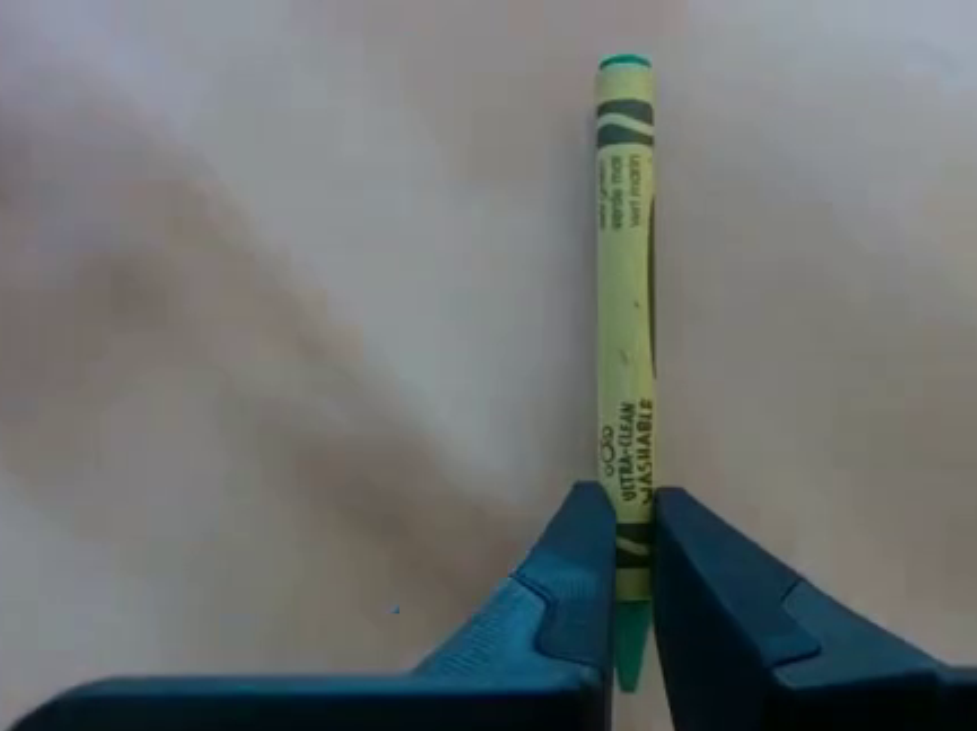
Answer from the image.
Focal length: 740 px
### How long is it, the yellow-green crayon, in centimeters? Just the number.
9.4

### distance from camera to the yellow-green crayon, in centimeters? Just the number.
10.4

